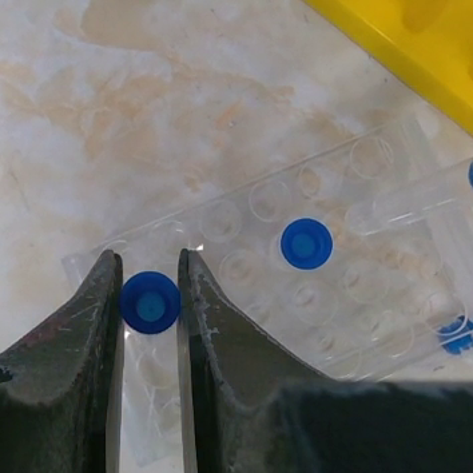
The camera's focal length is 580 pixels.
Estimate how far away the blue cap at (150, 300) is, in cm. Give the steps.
Real size ≈ 1.3 cm
Opposite edges: (150, 271), (150, 333)
Size in pixels = 333 - 271 = 62 px
Distance = focal length × real size / size in pixels = 580 × 1.3 / 62 = 12.2 cm
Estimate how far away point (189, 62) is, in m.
0.24
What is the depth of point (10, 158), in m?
0.24
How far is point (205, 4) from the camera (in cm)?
24.5
